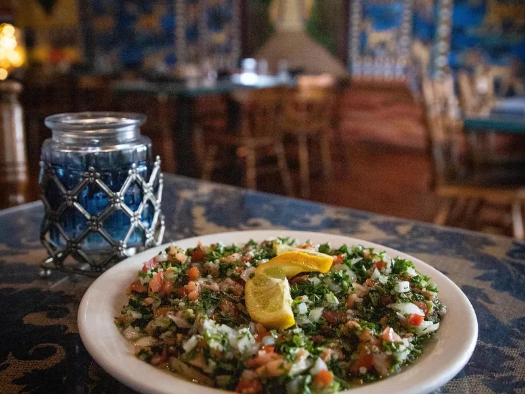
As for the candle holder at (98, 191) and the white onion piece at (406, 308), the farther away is the candle holder.
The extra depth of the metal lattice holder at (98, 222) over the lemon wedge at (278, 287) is 7.8 centimetres.
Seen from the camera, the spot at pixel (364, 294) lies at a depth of 44.3 centimetres.
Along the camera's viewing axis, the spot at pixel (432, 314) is 42.9 centimetres out.
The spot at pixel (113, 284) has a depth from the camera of 45.6 centimetres.
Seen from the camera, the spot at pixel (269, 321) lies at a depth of 40.2 centimetres.
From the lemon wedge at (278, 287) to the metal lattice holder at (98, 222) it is 14.5 centimetres.
